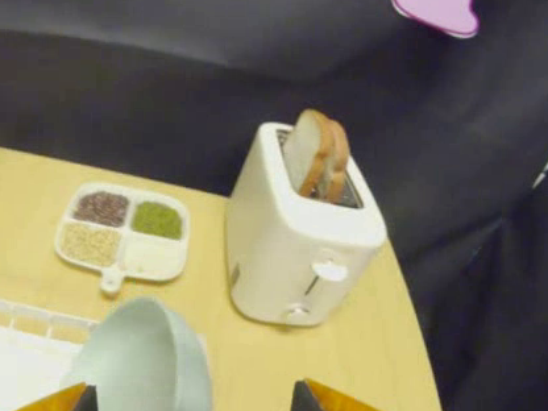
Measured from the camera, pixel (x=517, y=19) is 0.581 metres away.
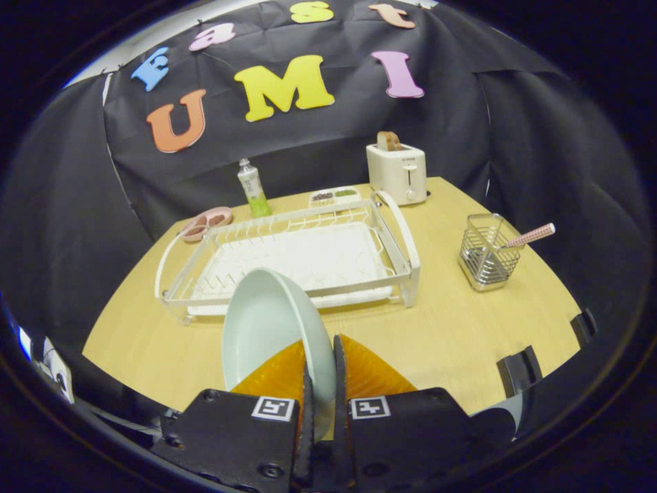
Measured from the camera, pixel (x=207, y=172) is 0.785 metres away.
